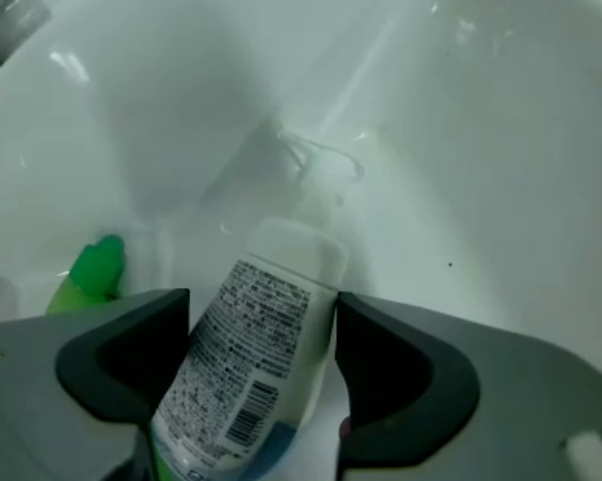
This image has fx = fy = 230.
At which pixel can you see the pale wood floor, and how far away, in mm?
No pale wood floor in view, so I can't say.
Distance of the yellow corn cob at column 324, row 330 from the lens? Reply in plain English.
This photo doesn't show any yellow corn cob.
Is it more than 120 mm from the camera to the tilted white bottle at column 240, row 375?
No
